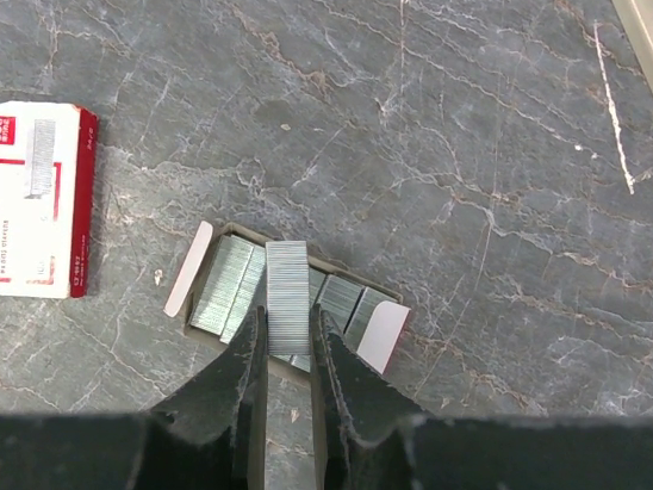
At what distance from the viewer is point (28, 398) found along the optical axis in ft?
0.600

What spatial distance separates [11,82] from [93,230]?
64 mm

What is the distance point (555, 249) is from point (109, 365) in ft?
0.579

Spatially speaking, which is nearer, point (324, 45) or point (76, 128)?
point (76, 128)

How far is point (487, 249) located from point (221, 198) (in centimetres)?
10.4

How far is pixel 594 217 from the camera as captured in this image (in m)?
0.207

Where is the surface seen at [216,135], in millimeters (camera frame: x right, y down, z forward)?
(-42, -42, 195)

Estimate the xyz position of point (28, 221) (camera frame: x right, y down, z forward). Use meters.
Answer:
(-0.103, -0.008, 0.172)

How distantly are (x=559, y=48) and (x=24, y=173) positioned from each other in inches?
8.12

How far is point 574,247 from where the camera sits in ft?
0.675

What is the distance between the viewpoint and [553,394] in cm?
20.2

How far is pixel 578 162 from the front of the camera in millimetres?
208

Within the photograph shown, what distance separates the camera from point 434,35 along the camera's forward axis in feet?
0.674

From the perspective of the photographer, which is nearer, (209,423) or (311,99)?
(209,423)

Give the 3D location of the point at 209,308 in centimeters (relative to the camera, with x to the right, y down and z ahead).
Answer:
(-4.1, 2.2, 17.8)

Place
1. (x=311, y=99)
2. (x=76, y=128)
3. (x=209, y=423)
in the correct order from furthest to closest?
1. (x=311, y=99)
2. (x=76, y=128)
3. (x=209, y=423)

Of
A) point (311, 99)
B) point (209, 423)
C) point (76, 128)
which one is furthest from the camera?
point (311, 99)

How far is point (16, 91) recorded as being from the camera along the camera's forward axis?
0.189 meters

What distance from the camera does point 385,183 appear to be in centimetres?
20.0

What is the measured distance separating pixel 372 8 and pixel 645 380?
180 millimetres

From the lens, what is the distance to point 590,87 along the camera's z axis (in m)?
0.210

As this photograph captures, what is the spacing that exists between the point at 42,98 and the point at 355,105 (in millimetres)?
119
